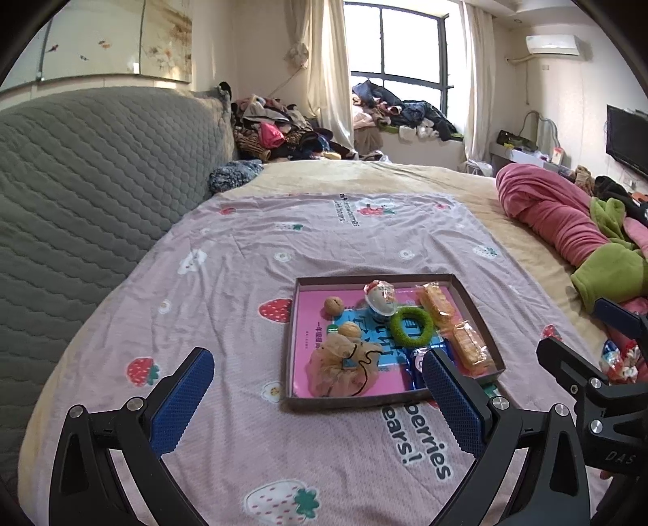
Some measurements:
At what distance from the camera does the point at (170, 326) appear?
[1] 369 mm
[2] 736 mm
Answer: 1
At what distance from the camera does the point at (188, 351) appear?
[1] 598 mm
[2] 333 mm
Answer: 2
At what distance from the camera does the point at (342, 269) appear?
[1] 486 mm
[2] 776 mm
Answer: 1
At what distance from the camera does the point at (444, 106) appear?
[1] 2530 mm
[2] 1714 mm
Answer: 1
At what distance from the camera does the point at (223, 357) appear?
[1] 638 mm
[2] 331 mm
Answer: 2
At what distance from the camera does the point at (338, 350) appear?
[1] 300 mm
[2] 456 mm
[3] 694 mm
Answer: 1
